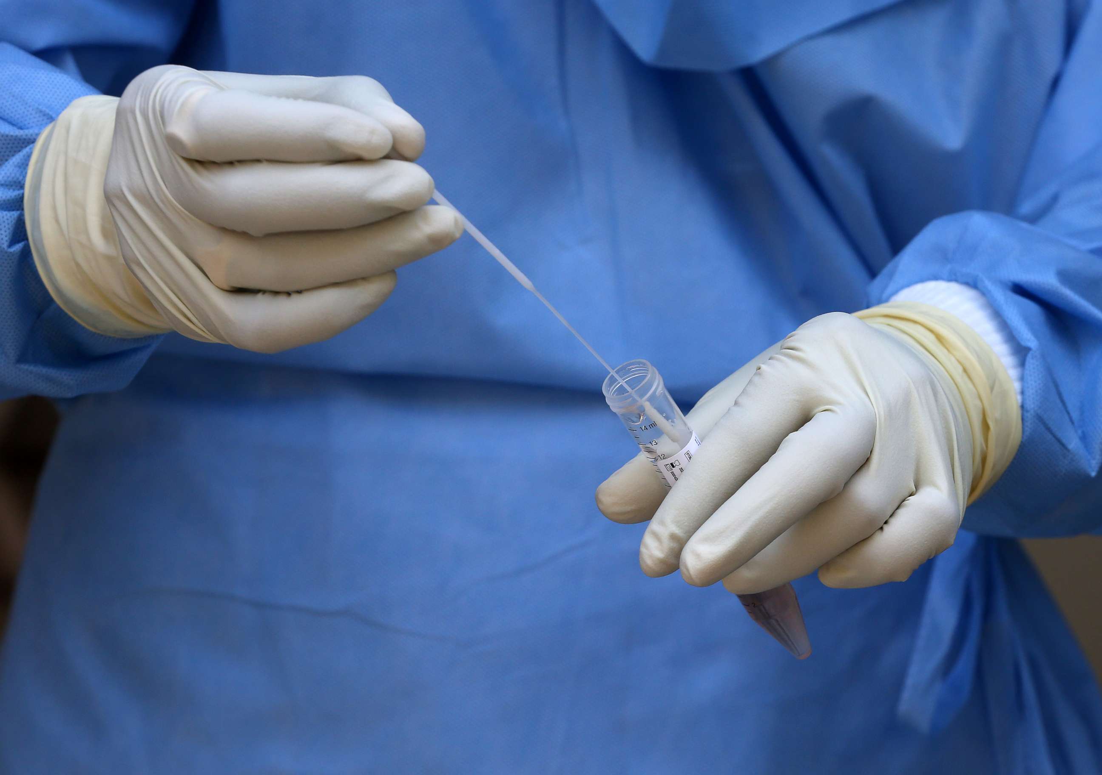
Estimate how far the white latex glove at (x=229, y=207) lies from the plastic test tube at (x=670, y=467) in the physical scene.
6.8 in

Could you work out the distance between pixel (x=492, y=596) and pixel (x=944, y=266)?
8.8 in

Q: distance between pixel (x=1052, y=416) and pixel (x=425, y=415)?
9.7 in

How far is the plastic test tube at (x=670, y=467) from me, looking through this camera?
18.0 in

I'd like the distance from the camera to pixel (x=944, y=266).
20.6 in

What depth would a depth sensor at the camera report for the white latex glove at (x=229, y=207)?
17.4 in

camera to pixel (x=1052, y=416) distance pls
19.4 in

